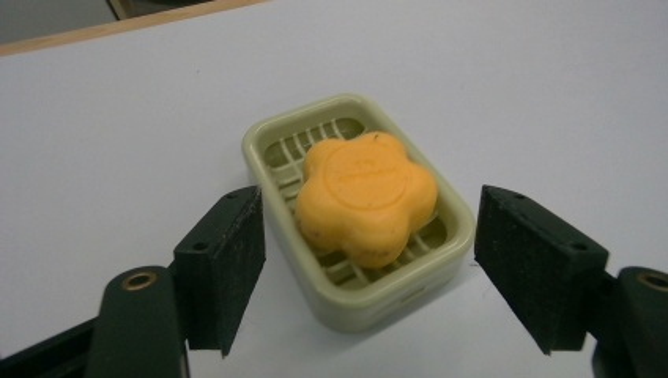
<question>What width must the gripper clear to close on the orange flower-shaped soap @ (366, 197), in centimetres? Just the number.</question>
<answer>6.0</answer>
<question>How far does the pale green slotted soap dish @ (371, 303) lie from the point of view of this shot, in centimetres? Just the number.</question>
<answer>13.9</answer>
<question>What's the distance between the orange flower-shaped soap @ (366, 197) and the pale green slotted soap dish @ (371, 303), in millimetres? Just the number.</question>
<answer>43</answer>
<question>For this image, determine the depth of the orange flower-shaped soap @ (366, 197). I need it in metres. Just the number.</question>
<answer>0.143</answer>
